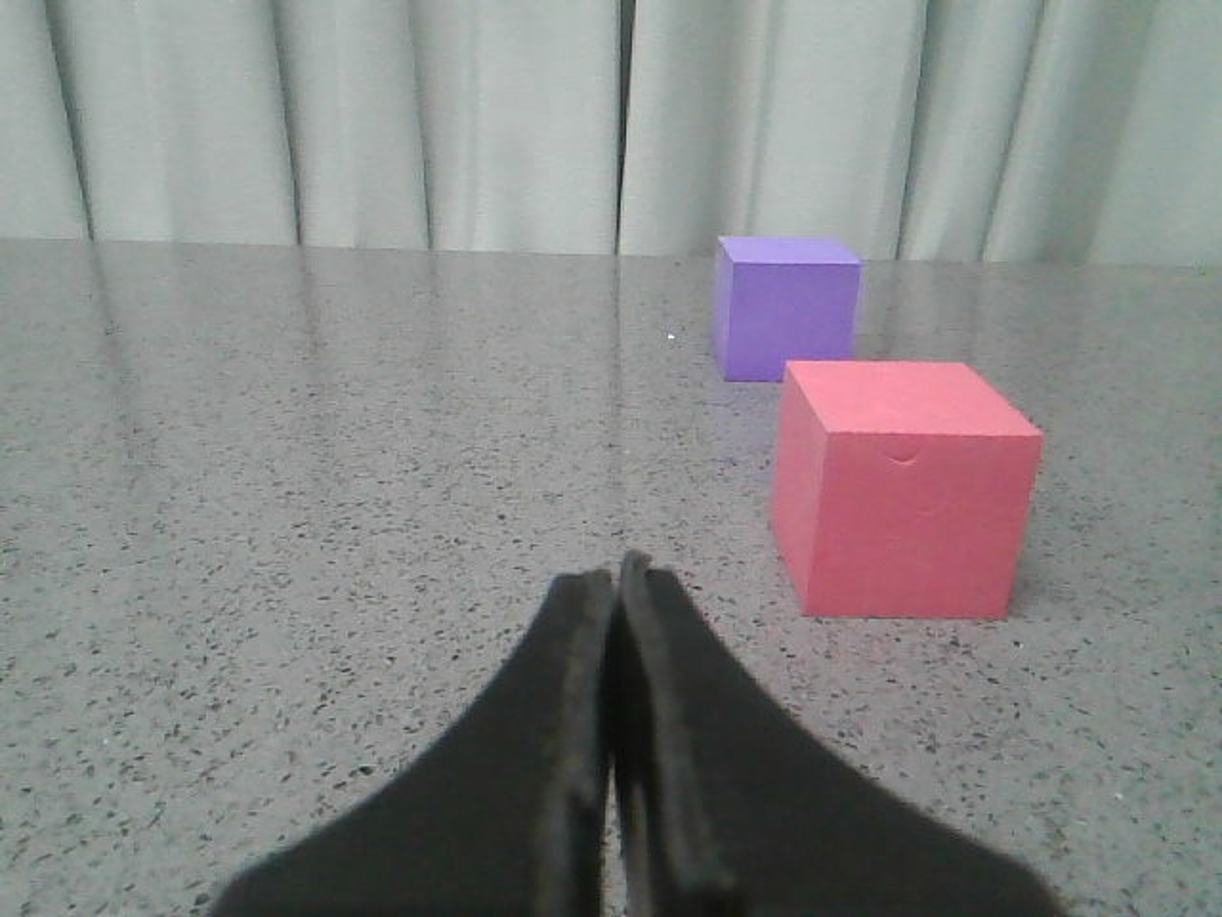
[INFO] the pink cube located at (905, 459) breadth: 3.1 in
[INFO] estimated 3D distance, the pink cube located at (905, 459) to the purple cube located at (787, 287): 7.9 in
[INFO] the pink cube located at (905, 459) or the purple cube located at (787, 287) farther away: the purple cube
